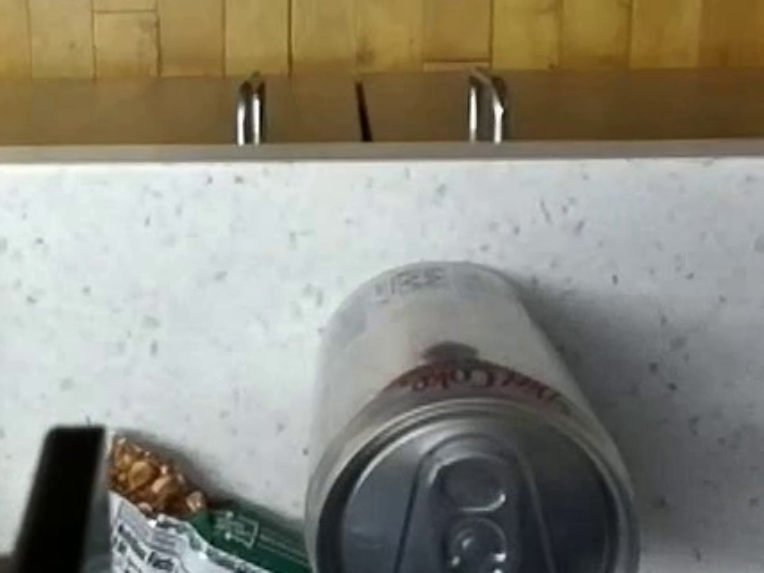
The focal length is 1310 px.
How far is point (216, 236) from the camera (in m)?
0.323
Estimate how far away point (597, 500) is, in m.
0.224
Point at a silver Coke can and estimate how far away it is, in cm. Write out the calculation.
Location: (468, 486)
Opposite edges: (311, 475), (625, 475)
Apparent size = 625 - 311 = 314 px
Actual size ≈ 5.4 cm
Distance = focal length × actual size / apparent size = 1310 × 5.4 / 314 = 22.5 cm
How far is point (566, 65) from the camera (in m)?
1.152
